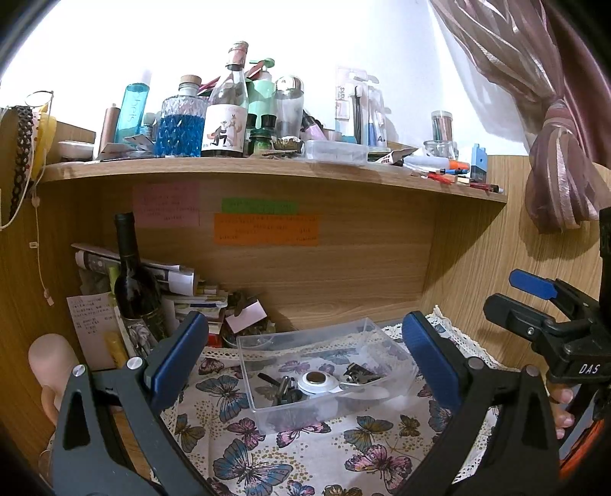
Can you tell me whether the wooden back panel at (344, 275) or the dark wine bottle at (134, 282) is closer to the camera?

dark wine bottle

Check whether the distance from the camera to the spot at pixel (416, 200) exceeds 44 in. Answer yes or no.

No.

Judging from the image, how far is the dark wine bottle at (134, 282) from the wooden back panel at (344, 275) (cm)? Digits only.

41.8

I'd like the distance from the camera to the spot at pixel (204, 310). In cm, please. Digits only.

34.3

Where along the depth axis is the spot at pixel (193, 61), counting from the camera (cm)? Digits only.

33.3

